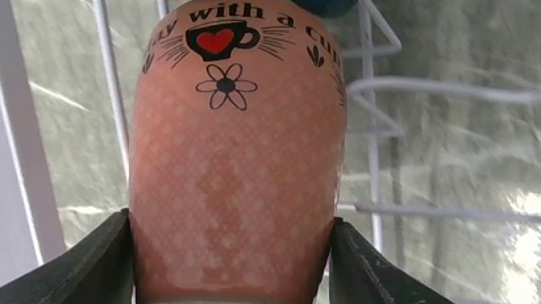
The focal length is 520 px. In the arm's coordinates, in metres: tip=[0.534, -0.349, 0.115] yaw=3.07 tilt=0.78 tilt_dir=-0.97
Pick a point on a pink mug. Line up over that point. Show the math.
Pink mug: pixel (238, 134)
Where the gripper would land: (238, 231)
Gap right in the picture ≈ 0.010 m
Gap up in the picture ≈ 0.033 m
Picture right, in the arm's axes = (cos(yaw), sin(yaw)) = (cos(3.07), sin(3.07)) = (-0.997, 0.072)
Picture up, in the arm's axes = (-sin(yaw), cos(yaw)) = (-0.072, -0.997)
Move = gap right × picture right + gap up × picture up = 0.010 × (-0.997, 0.072) + 0.033 × (-0.072, -0.997) = (-0.012, -0.032) m
Goal = tip + move = (0.534, -0.349) + (-0.012, -0.032) = (0.522, -0.381) m
Distance to move = √((-0.012)² + (-0.032)²) = 0.034 m
Lined up to begin with (within 0.02 m)? 0.034 ≥ 0.02, so no
